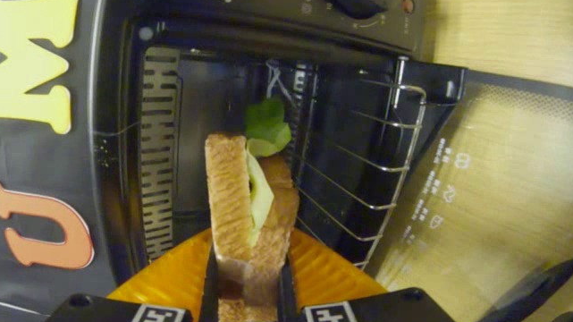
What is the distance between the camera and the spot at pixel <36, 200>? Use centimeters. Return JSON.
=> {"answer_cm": 48.9}
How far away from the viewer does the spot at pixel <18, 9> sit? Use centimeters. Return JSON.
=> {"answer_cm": 33.5}
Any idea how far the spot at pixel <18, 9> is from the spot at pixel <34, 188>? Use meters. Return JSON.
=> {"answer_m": 0.497}
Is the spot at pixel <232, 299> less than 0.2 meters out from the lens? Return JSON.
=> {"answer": true}
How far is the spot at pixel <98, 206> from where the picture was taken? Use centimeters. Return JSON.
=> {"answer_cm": 11.2}
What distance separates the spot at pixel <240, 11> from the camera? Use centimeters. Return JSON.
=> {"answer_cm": 9.2}
